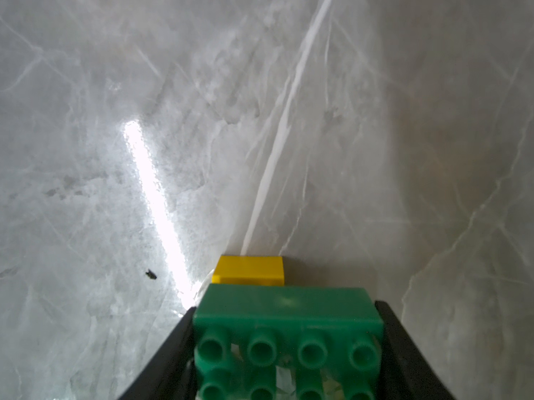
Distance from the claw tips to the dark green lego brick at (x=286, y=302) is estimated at 17mm.
